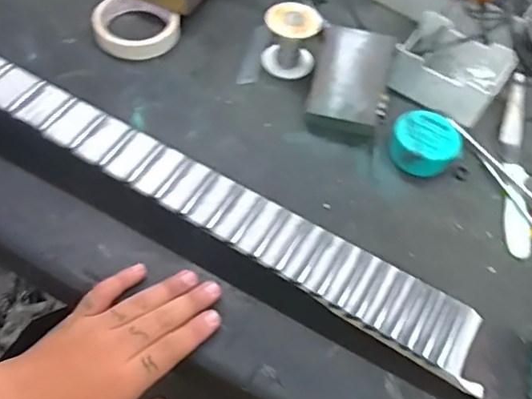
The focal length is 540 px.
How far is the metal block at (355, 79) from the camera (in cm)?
55.5
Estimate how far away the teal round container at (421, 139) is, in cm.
53.5
